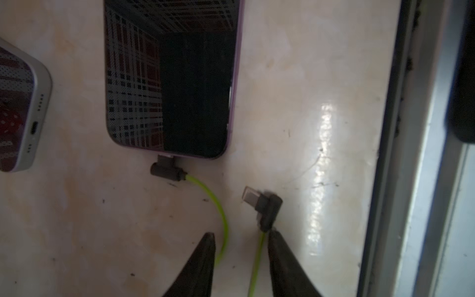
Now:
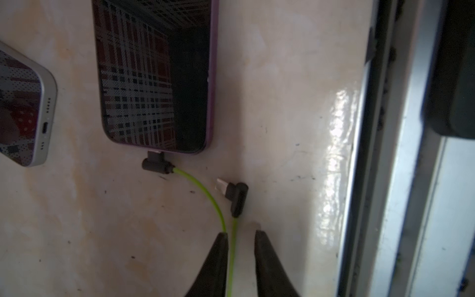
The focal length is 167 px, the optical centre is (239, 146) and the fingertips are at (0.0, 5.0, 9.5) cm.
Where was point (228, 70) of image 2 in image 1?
[251, 72]
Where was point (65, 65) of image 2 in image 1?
[63, 58]
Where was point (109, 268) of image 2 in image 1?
[102, 288]
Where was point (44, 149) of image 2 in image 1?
[31, 152]
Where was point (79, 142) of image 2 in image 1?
[74, 145]
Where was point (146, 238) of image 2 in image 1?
[149, 253]
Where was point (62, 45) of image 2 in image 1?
[62, 37]
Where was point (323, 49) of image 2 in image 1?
[349, 54]
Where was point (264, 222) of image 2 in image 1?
[285, 231]
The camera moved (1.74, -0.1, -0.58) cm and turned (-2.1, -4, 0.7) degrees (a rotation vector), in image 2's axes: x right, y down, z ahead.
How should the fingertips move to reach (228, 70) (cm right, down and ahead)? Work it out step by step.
Same point in image 1: (251, 72)
Lens distortion: small
With the camera's turn undone = (251, 72) rotated by (2.1, 4, -0.7) degrees = (262, 64)
Shift in x = 262 - 228 = 34 px
Pixels from centre = 262 - 239 = 23 px
Depth = (focal length · move right - pixels from centre · move ahead) / shift = (167 · 1.74 - 23 · (-0.58)) / 34 = (290.58 - (-13.34)) / 34 = 303.92 / 34 = 8.9 cm
Right of the camera ≈ -0.6 cm
Down from the camera ≈ -3.8 cm
Offset = (right, down, depth) - fingertips = (-0.6, -3.8, 8.9) - (0.0, 5.0, 9.5) = (-0.6, -8.8, -0.6) cm
Between the fingers? no
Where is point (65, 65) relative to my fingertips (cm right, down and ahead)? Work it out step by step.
Same point in image 1: (63, 58)
Lens distortion: small
With the camera's turn undone = (63, 58) rotated by (2.1, 4, -0.7) degrees = (82, 58)
Shift in x = 82 - 65 = 17 px
Pixels from centre = 82 - 239 = -157 px
Depth = (focal length · move right - pixels from centre · move ahead) / shift = (167 · 1.74 - (-157) · (-0.58)) / 17 = (290.58 - 91.06) / 17 = 199.52 / 17 = 11.7 cm
Right of the camera ≈ -12.3 cm
Down from the camera ≈ -5.4 cm
Offset = (right, down, depth) - fingertips = (-12.3, -5.4, 11.7) - (0.0, 5.0, 9.5) = (-12.3, -10.4, 2.2) cm
Between the fingers? no
